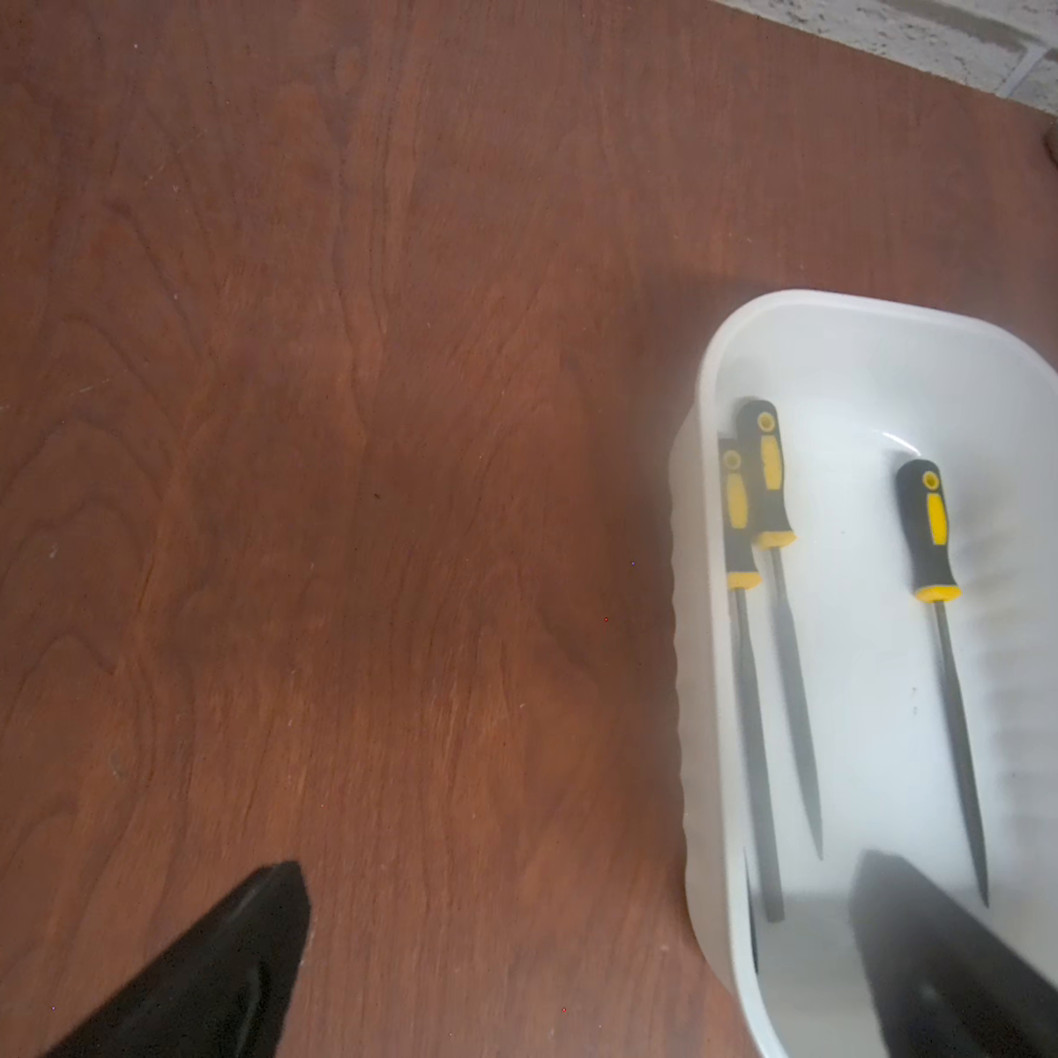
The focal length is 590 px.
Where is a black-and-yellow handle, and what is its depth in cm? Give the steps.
Position in the image: (759, 420)
Edges: (753, 399), (775, 547)
Span in the image = √((775 - 753)² + (547 - 399)²) = 150 px
True span ≈ 6.5 cm
Distance = focal length · true span / span in the image = 590 · 6.5 / 150 = 25.6 cm
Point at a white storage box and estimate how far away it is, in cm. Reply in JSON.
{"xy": [889, 380], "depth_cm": 27.8}
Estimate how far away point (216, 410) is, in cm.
23.3
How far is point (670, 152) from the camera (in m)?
0.319
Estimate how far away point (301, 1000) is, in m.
0.188
